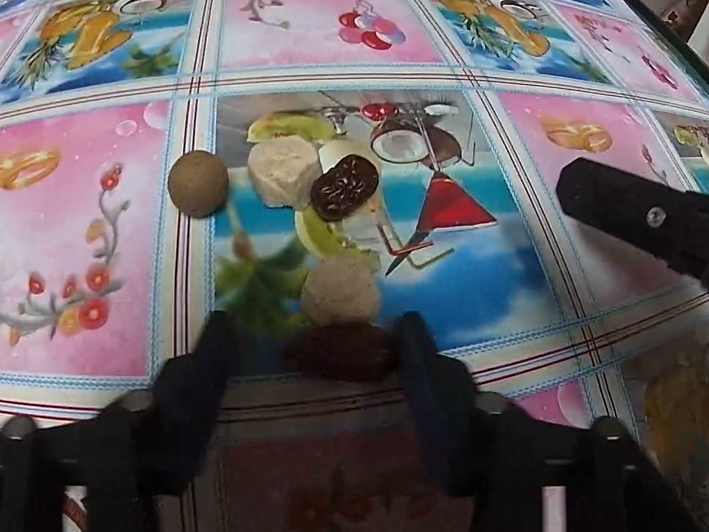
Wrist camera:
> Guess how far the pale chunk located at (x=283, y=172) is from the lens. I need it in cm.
approx. 14.2cm
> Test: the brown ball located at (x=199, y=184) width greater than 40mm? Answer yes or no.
no
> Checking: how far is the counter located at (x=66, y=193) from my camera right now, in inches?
approx. 6.0in
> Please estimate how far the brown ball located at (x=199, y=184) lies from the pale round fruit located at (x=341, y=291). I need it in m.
approx. 0.060m
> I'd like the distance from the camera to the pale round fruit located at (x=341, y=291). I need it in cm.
approx. 12.1cm
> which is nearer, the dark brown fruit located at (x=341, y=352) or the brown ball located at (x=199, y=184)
the dark brown fruit
